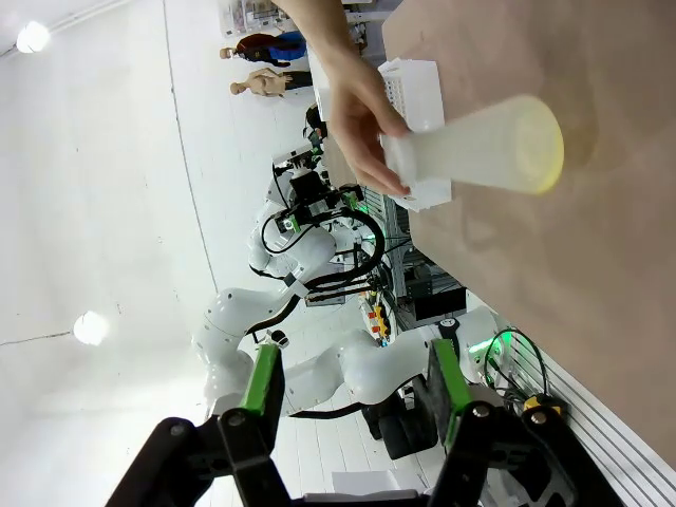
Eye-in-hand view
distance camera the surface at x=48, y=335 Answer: About 394.3 centimeters.
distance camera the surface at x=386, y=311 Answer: About 215.2 centimeters.
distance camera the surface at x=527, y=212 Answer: About 46.8 centimeters.
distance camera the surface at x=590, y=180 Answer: About 33.5 centimeters.
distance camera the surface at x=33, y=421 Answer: About 310.7 centimeters.
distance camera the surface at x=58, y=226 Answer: About 364.3 centimeters.
